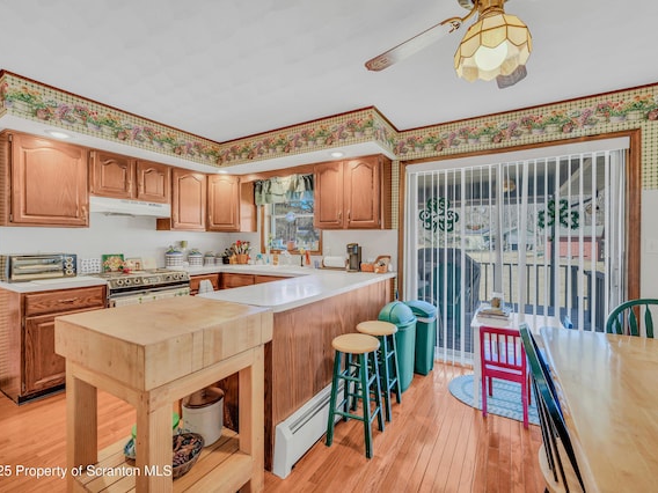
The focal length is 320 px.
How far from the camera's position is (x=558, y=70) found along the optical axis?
2.16m

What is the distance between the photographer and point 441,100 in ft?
8.80

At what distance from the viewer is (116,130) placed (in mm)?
3053

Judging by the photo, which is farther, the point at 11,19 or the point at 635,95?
the point at 635,95

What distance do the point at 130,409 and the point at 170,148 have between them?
2.59m

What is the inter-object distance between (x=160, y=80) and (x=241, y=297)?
1.86 metres

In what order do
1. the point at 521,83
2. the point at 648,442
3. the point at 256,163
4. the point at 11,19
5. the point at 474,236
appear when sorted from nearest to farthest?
the point at 648,442, the point at 11,19, the point at 521,83, the point at 474,236, the point at 256,163

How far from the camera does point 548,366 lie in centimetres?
130

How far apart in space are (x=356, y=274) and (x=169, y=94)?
2302 millimetres

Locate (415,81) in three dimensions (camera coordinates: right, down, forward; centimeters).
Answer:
(66, -126, 237)

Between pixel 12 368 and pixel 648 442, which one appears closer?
pixel 648 442

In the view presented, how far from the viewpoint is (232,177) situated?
436 cm

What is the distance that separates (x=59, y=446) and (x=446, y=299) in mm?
3234

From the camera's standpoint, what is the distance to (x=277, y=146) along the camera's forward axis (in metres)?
3.58

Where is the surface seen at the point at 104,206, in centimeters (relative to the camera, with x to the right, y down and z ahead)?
(-219, -39, 318)

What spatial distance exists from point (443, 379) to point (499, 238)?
143cm

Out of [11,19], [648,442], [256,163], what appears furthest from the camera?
[256,163]

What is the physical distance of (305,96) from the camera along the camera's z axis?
268cm

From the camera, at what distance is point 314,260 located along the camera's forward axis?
3906 millimetres

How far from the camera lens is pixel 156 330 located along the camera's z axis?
4.04 ft

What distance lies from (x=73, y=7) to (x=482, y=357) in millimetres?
3326

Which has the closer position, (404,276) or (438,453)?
(438,453)

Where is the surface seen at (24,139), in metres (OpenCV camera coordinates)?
(-2.56, -0.90, 2.76)
